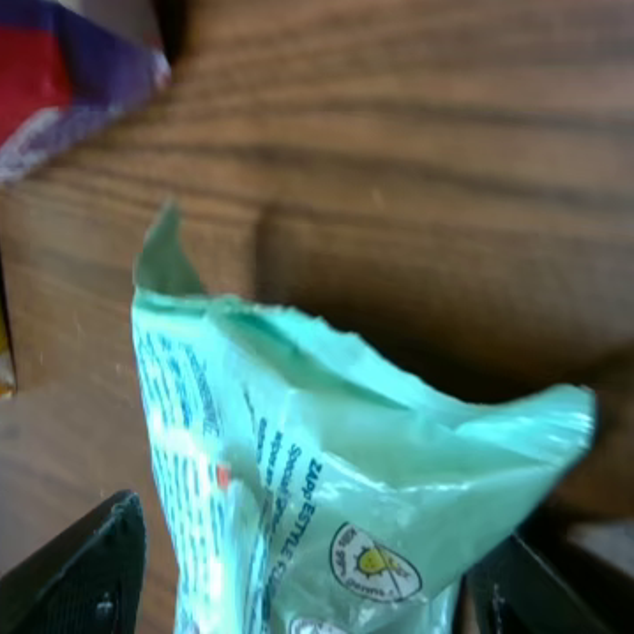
[INFO] alignment offset from the tool axis to the packet at <345, 483>: 0.5cm right, 2.3cm up.
